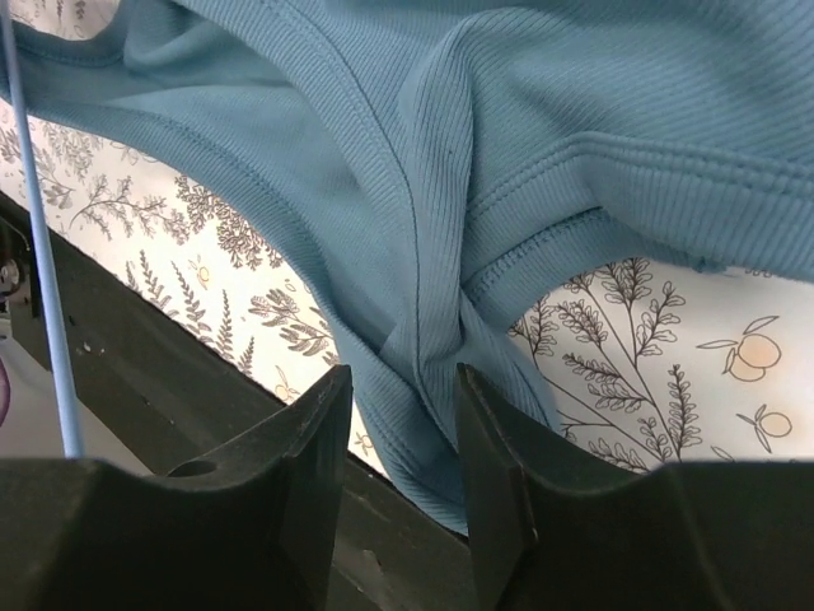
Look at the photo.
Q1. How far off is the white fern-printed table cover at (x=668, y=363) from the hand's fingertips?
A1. About 7.6 centimetres.

